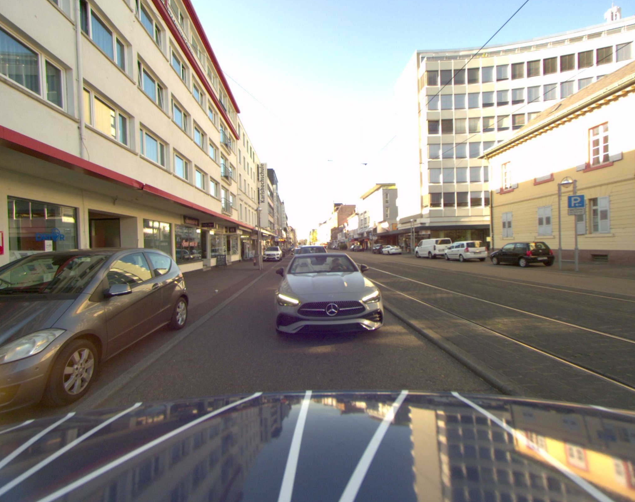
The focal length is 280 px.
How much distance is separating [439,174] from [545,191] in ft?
62.5

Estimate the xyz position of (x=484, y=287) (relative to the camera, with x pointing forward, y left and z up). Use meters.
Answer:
(9.72, -5.58, -1.23)

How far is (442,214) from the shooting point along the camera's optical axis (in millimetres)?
37702

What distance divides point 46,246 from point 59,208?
106 cm

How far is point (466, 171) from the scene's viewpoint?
124 feet

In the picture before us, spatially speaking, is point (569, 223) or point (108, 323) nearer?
point (108, 323)

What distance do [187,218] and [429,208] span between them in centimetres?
3132

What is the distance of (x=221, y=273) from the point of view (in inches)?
692

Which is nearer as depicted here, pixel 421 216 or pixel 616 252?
pixel 616 252

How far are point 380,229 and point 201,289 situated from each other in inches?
2152

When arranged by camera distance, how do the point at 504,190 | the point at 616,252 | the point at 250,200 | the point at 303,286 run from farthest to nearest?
the point at 250,200 → the point at 504,190 → the point at 616,252 → the point at 303,286

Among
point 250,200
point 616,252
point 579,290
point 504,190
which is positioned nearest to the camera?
point 579,290

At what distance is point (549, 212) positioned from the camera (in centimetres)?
1942

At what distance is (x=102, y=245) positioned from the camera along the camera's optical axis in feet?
38.0

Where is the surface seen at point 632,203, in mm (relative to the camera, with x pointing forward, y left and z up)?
(14668, -15734, 2387)

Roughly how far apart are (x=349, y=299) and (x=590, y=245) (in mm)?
19564

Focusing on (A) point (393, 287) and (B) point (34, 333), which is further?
(A) point (393, 287)

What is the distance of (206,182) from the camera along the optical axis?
1985cm

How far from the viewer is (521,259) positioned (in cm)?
1668

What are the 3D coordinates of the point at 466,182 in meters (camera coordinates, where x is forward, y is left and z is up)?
(37.68, -19.37, 8.91)

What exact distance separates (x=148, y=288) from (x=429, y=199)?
126ft

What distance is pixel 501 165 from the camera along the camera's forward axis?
934 inches

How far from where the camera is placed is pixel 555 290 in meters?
9.09
